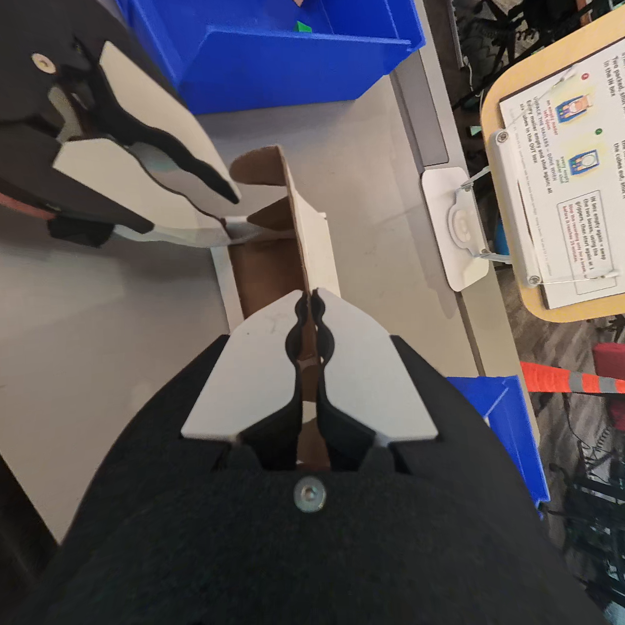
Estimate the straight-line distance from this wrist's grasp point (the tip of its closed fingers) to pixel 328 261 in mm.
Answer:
62

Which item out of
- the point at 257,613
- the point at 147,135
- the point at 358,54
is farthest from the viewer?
the point at 358,54

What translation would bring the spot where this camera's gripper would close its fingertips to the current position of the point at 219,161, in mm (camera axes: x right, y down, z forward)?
(-59, -87, 24)

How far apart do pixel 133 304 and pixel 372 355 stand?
0.723 ft

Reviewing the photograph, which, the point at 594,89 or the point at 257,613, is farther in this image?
the point at 594,89

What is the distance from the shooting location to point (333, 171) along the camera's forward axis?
1.164 feet

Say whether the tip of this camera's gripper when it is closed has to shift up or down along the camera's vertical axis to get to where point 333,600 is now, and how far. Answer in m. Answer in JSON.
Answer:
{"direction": "down", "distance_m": 0.052}

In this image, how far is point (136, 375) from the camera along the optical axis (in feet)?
0.72

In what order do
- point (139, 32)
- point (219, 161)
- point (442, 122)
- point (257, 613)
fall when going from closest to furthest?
point (257, 613)
point (219, 161)
point (139, 32)
point (442, 122)

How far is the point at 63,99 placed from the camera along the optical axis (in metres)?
0.12

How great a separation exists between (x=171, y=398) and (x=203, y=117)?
303mm

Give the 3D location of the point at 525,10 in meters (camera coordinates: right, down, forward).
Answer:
(1.530, -2.171, 1.885)

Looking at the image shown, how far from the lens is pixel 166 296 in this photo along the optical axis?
23.7cm

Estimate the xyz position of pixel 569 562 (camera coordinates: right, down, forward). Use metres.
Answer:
(2.258, 2.201, 2.304)

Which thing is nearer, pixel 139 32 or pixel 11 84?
pixel 11 84

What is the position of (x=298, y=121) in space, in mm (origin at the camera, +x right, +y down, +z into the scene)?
(-18, -240, 329)

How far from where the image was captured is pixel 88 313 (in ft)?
0.68

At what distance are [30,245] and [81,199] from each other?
0.13 m

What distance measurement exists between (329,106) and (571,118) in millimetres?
295

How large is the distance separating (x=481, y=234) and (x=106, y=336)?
0.65 m

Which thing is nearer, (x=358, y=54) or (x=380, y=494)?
(x=380, y=494)

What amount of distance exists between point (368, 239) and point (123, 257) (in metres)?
0.30

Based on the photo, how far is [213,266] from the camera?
0.26 m

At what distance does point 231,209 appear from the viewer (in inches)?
10.82

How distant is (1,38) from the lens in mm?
92

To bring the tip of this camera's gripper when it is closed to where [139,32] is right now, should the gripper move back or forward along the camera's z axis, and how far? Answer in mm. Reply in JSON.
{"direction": "forward", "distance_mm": 68}

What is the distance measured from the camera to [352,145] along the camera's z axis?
376 millimetres
